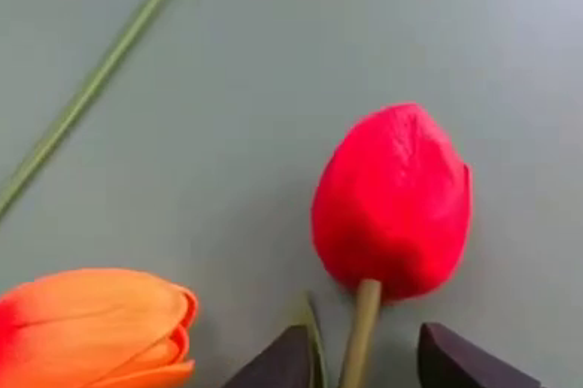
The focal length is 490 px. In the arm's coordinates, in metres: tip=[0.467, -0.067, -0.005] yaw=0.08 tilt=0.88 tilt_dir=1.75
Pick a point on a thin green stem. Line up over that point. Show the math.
Thin green stem: pixel (358, 351)
Going straight down, the gripper lands at: (377, 346)
Error right in the picture ≈ -0.002 m
Error up in the picture ≈ -0.006 m
Picture right, in the arm's axes = (cos(yaw), sin(yaw)) = (cos(0.08), sin(0.08)) = (0.997, 0.080)
Picture up, in the arm's axes = (-sin(yaw), cos(yaw)) = (-0.080, 0.997)
Move = error right × picture right + error up × picture up = -0.002 × (0.997, 0.080) + (-0.006) × (-0.080, 0.997) = (-0.002, -0.006) m
New position = tip + move = (0.467, -0.067) + (-0.002, -0.006) = (0.465, -0.073) m
Length of the move = √((-0.002)² + (-0.006)²) = 0.006 m
Lined up already (within 0.02 m)? 0.006 < 0.02, so yes
